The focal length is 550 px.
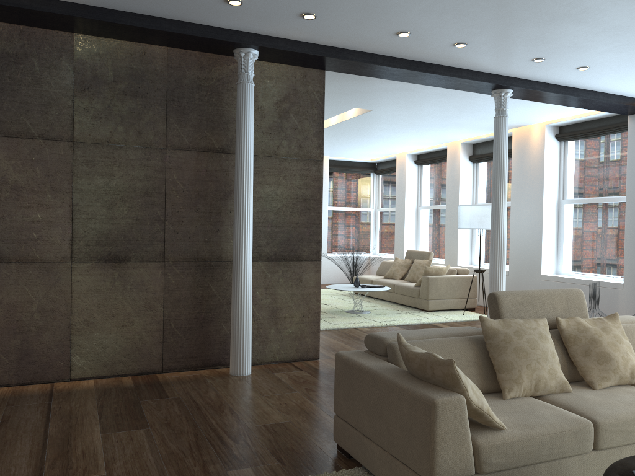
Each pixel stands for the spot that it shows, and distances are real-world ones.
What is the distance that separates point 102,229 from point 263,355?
1.88 metres

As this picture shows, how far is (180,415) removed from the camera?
3834 mm

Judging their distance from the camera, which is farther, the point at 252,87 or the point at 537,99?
the point at 537,99

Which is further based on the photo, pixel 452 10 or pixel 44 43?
pixel 44 43

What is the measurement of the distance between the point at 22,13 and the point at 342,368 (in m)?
3.53

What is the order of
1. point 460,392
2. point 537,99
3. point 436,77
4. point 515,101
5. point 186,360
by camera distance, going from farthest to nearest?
point 515,101, point 537,99, point 436,77, point 186,360, point 460,392

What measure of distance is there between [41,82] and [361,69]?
2.85 meters

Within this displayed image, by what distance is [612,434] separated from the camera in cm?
284

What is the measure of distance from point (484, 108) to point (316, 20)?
3.81m

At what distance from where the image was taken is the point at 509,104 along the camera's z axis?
7.19m

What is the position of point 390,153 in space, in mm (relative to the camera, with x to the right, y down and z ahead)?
(1604, -1848, 12003)

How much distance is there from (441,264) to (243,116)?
22.8 ft

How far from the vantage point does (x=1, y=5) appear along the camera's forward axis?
3.98 metres

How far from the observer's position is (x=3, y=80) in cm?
436

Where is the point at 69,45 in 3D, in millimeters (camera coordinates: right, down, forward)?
(-2048, -1592, 4546)

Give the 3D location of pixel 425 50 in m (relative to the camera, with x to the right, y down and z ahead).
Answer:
(1.00, -1.74, 5.10)

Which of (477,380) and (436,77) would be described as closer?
(477,380)

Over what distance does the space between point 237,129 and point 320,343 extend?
2732mm

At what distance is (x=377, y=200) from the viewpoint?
13868 millimetres

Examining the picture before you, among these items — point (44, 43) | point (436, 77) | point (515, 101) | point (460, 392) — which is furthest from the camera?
point (515, 101)

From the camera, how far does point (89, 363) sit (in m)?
4.67

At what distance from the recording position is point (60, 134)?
4534 mm

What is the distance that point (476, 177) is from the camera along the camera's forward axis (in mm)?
10501
